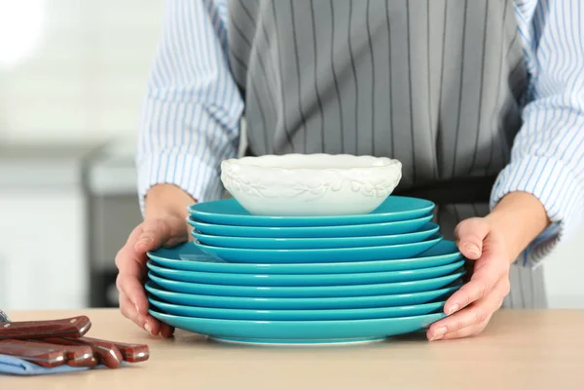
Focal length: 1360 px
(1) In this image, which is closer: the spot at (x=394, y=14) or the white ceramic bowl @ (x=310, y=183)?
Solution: the white ceramic bowl @ (x=310, y=183)
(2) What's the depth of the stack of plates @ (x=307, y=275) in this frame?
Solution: 112.9 cm
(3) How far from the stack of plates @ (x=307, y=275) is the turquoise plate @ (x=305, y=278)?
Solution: 0.3 cm
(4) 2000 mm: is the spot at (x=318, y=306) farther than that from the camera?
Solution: no
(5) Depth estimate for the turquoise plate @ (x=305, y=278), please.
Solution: 112.9 cm
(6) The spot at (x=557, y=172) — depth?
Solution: 145.0 cm
